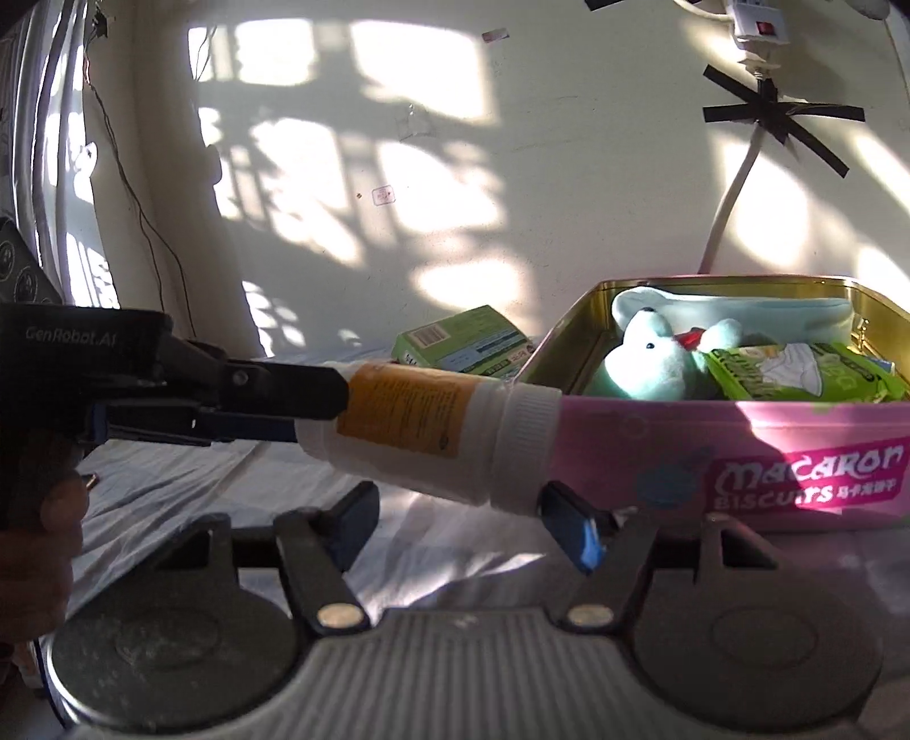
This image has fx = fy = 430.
[request] To get to the green packet in this view, which way must the bottle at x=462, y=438 slide, left or right?
[1] right
[2] left
[reply] 1
[request] Is the bottle over 0.09 meters across?
[1] Yes
[2] No
[reply] 2
